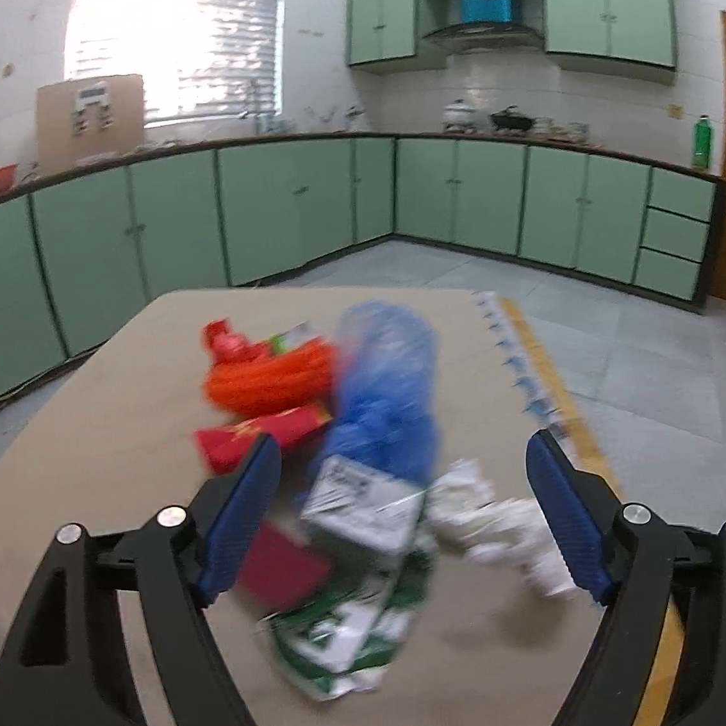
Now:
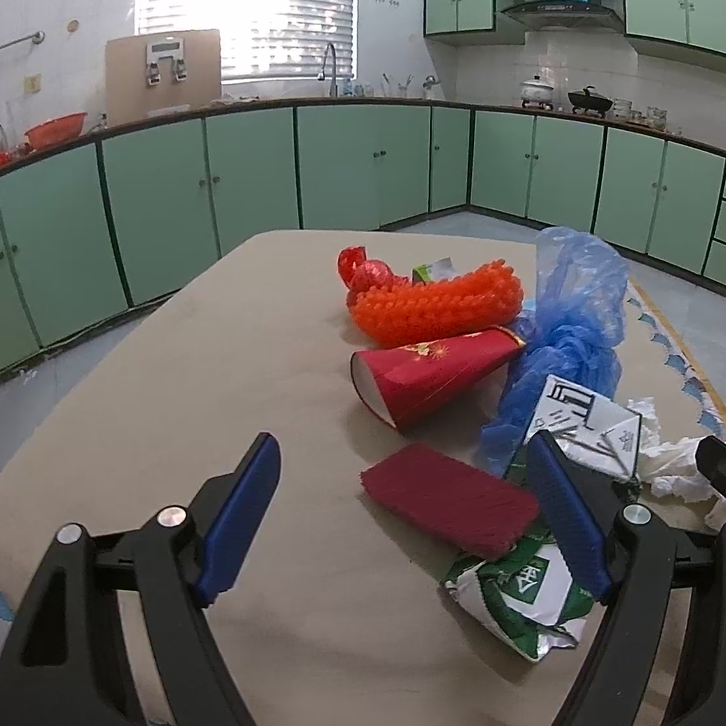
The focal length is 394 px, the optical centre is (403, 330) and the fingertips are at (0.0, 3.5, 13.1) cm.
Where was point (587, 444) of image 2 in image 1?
[357, 521]
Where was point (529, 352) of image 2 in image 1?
[333, 427]
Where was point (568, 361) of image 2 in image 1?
[365, 436]
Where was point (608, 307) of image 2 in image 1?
[412, 381]
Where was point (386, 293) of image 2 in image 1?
[229, 372]
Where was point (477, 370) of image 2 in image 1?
[286, 446]
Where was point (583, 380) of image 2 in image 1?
[379, 455]
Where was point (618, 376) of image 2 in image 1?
[436, 442]
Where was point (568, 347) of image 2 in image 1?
[367, 423]
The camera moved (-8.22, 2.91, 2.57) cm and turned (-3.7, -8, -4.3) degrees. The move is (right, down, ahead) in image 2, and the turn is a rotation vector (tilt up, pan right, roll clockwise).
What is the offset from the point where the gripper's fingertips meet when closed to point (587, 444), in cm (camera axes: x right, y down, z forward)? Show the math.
Same point in image 1: (357, 521)
Lens distortion: too large to triangulate
Estimated depth ~ 15.3 cm
Right of the camera ~ 8.0 cm
Down from the camera ~ 5.0 cm
Offset = (right, down, depth) - fingertips = (8.0, 5.0, 15.3) - (0.0, 3.5, 13.1) = (8.0, 1.5, 2.2) cm
Between the fingers? no
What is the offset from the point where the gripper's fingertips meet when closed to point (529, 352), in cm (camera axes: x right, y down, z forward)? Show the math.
Same point in image 1: (333, 427)
Lens distortion: small
With the camera's turn undone = (333, 427) rotated by (3.7, 8, 4.3) degrees = (383, 396)
Disparity in x = 383 - 529 = -146 px
Pixels from centre = 383 - 403 = -20 px
Depth = (focal length * move right - pixels from centre * move ahead) / disparity = (394 * (-8.22) - (-20) * 2.57) / (-146) = (-3238.68 - (-51.4)) / (-146) = -3187.28 / (-146) = 21.8 cm
Right of the camera ~ 7.2 cm
Down from the camera ~ 1.3 cm
Offset = (right, down, depth) - fingertips = (7.2, 1.3, 21.8) - (0.0, 3.5, 13.1) = (7.2, -2.2, 8.7) cm
Between the fingers? no
